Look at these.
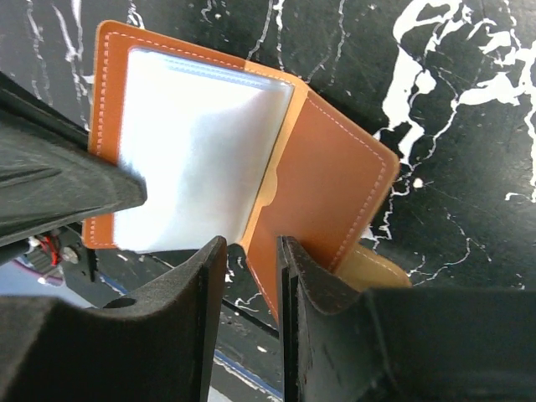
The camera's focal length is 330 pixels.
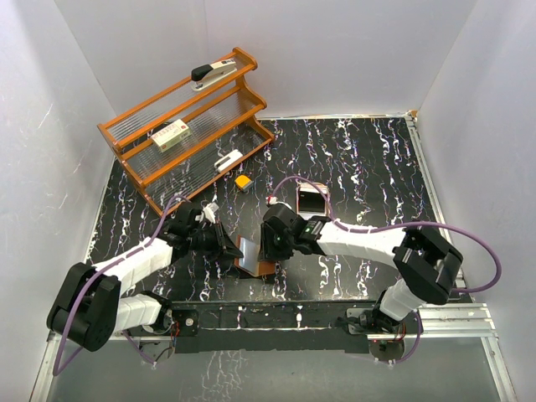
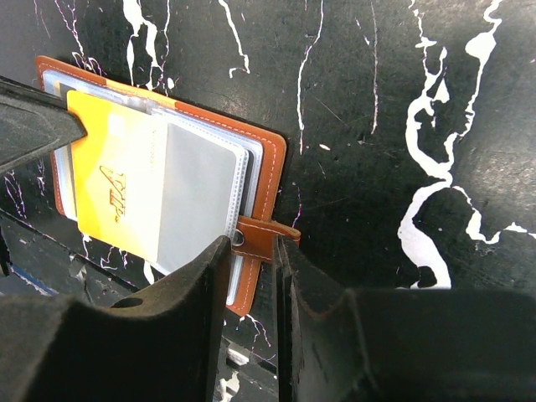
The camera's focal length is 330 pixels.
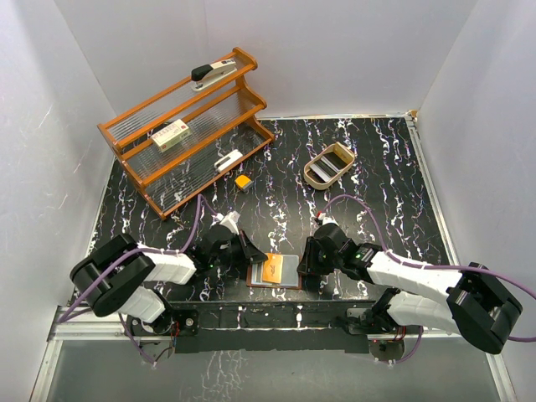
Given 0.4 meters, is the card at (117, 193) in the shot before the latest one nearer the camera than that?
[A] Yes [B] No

A

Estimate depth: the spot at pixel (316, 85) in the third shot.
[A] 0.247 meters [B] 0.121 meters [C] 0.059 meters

B

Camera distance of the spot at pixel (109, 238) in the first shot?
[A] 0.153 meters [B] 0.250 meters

A

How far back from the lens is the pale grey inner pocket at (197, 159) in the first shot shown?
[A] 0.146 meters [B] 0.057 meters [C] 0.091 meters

A

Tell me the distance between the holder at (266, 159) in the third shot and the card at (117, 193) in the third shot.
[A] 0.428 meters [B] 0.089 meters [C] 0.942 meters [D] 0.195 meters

B

